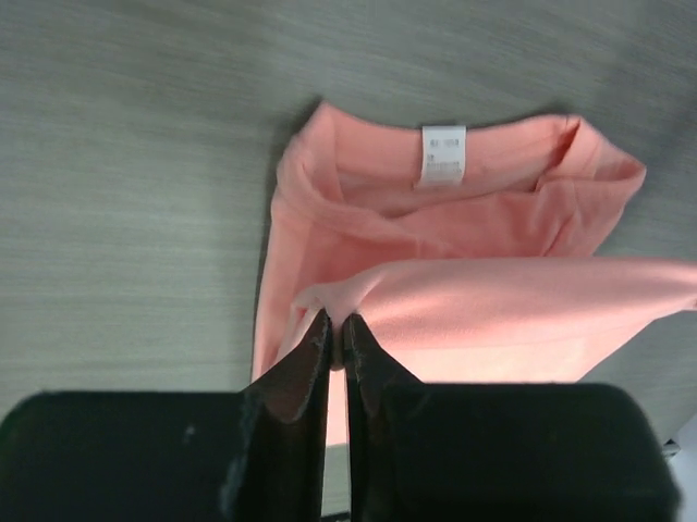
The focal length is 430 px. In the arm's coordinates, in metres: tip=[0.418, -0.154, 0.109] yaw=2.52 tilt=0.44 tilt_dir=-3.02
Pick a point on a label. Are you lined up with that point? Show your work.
Label: at (443, 141)
Going straight down, the gripper lands at: (285, 209)
Error right in the image ≈ 0.089 m
Error up in the image ≈ 0.025 m
Image right, in the arm's axes = (cos(yaw), sin(yaw)) = (cos(2.52), sin(2.52)) = (-0.813, 0.582)
Image up, in the arm's axes = (-sin(yaw), cos(yaw)) = (-0.582, -0.813)
Move = error right × image right + error up × image up = 0.089 × (-0.813, 0.582) + 0.025 × (-0.582, -0.813) = (-0.087, 0.031) m
New position = tip + move = (0.418, -0.154) + (-0.087, 0.031) = (0.331, -0.123) m
Length of the move = √((-0.087)² + 0.031²) = 0.092 m
Lined up (within 0.02 m)? 0.092 ≥ 0.02, so no
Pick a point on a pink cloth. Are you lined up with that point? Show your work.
Pink cloth: at (473, 280)
Going straight down, the gripper lands at: (285, 209)
Error right in the image ≈ 0.061 m
Error up in the image ≈ -0.006 m
Image right, in the arm's axes = (cos(yaw), sin(yaw)) = (cos(2.52), sin(2.52)) = (-0.813, 0.582)
Image up, in the arm's axes = (-sin(yaw), cos(yaw)) = (-0.582, -0.813)
Move = error right × image right + error up × image up = 0.061 × (-0.813, 0.582) + (-0.006) × (-0.582, -0.813) = (-0.046, 0.040) m
New position = tip + move = (0.418, -0.154) + (-0.046, 0.040) = (0.372, -0.114) m
Length of the move = √((-0.046)² + 0.040²) = 0.061 m
Lined up (within 0.02 m)? 0.061 ≥ 0.02, so no
